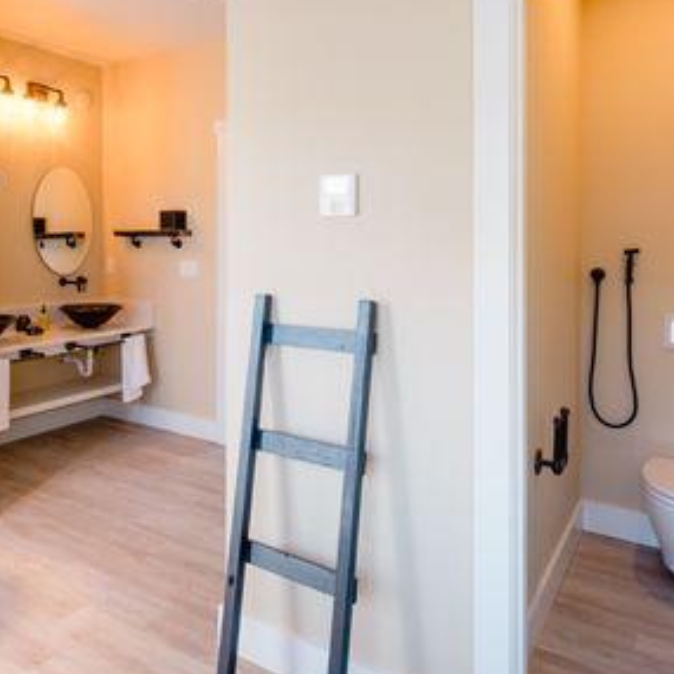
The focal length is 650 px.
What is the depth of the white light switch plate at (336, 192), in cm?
187.3
